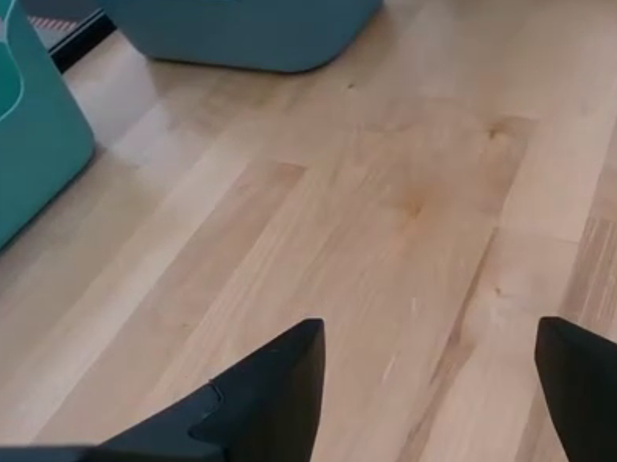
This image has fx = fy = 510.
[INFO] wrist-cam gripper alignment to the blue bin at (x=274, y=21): 9cm left, then 10cm up
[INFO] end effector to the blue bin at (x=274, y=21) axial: 33cm
